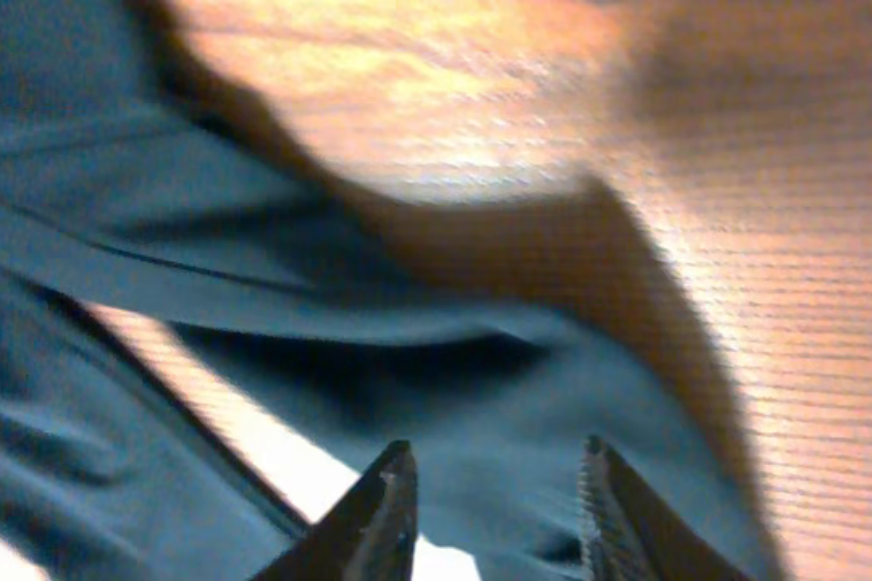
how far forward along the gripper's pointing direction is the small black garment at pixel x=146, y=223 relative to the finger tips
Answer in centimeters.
11 centimeters

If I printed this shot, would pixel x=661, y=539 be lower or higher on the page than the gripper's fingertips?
Lower

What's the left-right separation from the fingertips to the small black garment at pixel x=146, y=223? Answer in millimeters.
Left: 127 millimeters

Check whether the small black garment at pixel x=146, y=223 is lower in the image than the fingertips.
No

